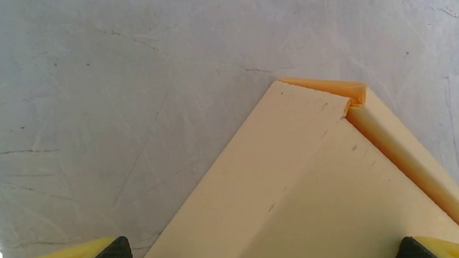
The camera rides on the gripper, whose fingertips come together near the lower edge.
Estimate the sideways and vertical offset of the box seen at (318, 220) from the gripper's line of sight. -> Depth aside, aligning with the box seen at (318, 220) needs a move of 1 centimetre to the right and 2 centimetres up.
